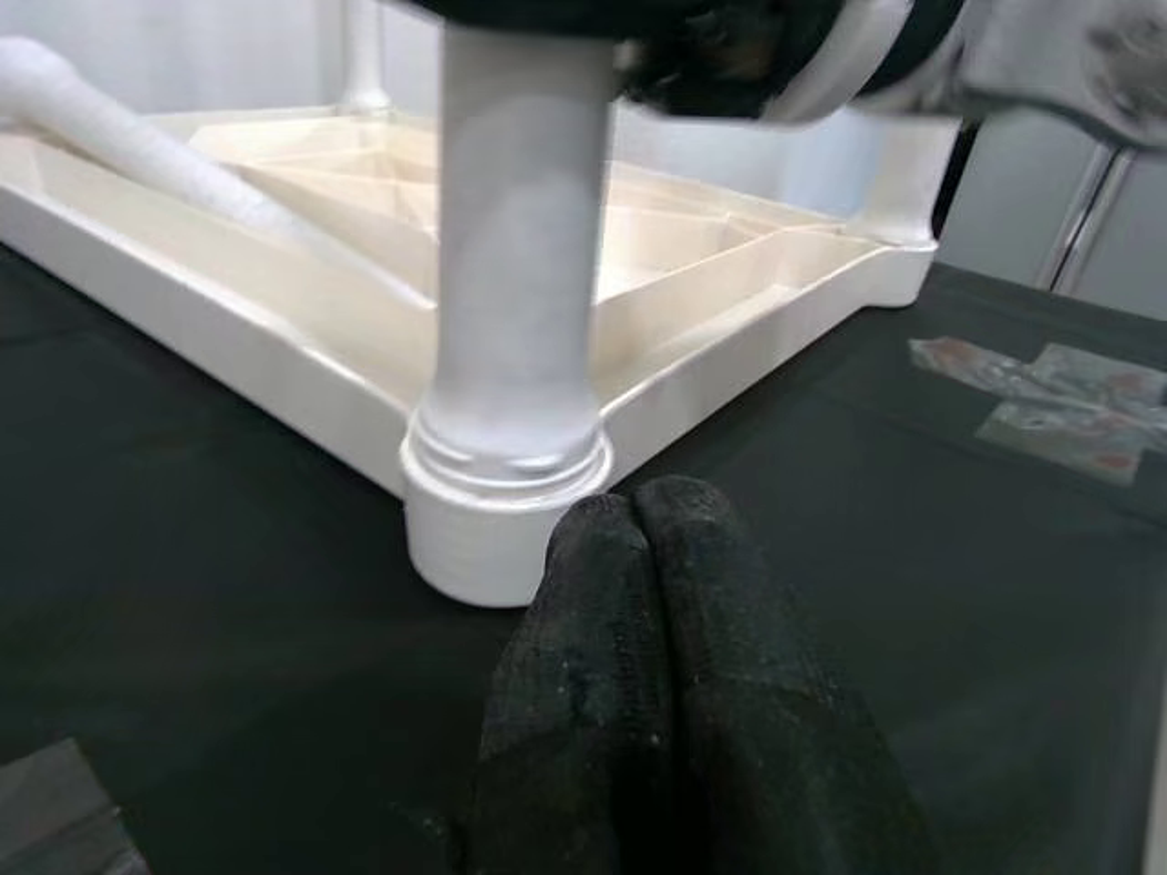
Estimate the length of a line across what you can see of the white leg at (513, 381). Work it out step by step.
Physical size ≈ 12.1 cm
Opposite edges: (491, 606), (549, 38)
Apparent size = √((549 − 491)² + (606 − 38)²) = 571 px
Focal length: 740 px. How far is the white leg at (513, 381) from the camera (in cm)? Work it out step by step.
Distance from the camera = focal length × physical size / apparent size = 740 × 12.1 / 571 = 15.7 cm
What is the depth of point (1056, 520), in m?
0.260
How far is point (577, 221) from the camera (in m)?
0.142
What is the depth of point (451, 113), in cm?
13.4
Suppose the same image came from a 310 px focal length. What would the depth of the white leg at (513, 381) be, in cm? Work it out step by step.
Distance from the camera = focal length × physical size / apparent size = 310 × 12.1 / 571 = 6.6 cm
